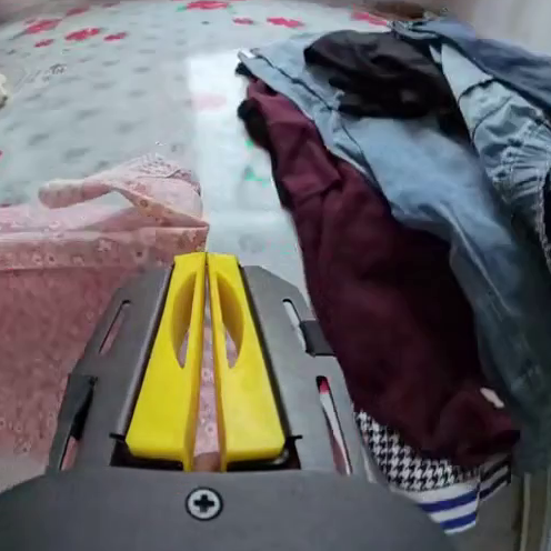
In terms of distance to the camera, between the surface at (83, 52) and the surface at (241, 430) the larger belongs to the surface at (83, 52).
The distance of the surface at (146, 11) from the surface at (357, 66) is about 1027 mm.
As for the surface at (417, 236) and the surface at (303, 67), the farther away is the surface at (303, 67).
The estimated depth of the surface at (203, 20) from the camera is 876 mm.
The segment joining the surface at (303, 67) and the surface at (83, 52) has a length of 673 mm.
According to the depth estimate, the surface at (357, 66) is 500 mm from the camera.
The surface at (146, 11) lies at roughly 915 mm from the camera.
